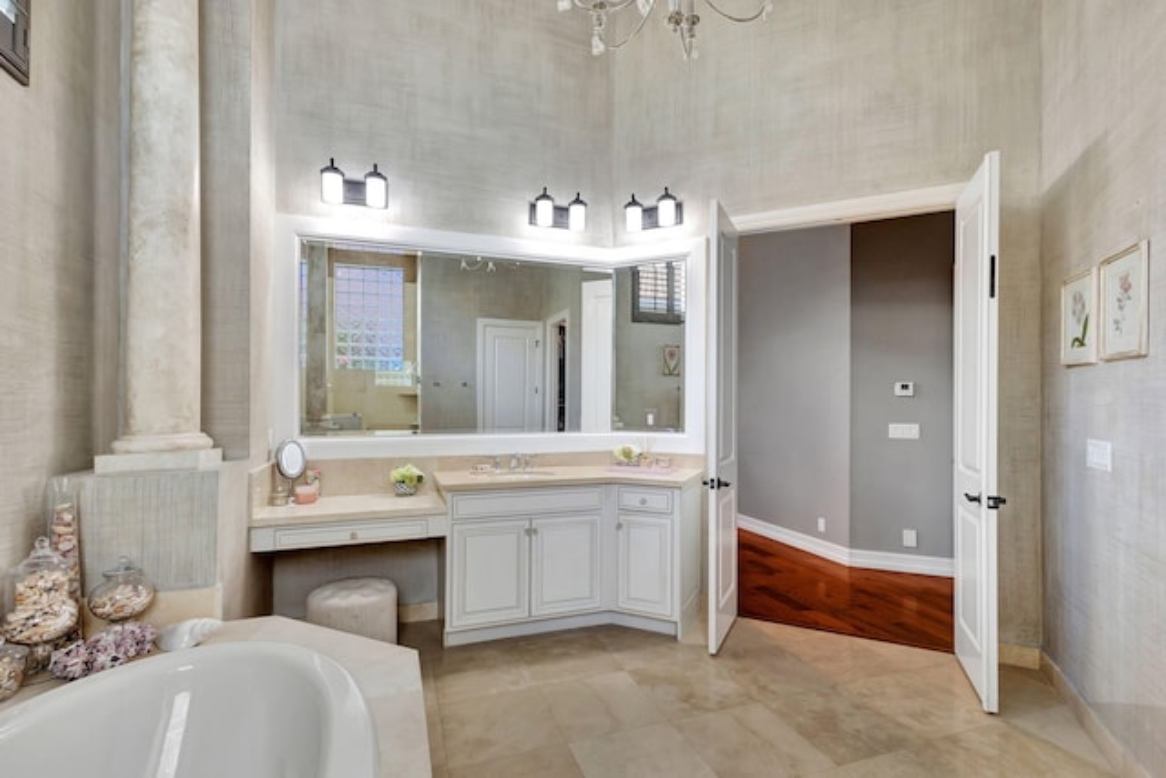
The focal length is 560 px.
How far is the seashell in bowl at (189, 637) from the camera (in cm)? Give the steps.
Endpoints: (156, 643), (222, 623)
Actual span ≈ 22.2 cm
Span in pixels = √((222 - 156)² + (643 - 623)²) = 69 px
Distance = focal length × actual span / span in pixels = 560 × 22.2 / 69 = 180.2 cm
